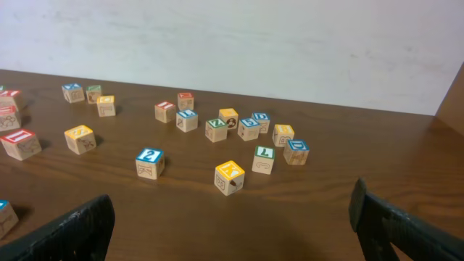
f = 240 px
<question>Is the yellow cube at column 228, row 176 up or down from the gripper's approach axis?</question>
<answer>down</answer>
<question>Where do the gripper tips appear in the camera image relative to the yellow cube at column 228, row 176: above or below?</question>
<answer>below</answer>
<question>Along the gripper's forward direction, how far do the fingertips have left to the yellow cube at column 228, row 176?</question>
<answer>18.5 centimetres</answer>
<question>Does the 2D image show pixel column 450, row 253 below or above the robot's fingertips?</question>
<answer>below</answer>
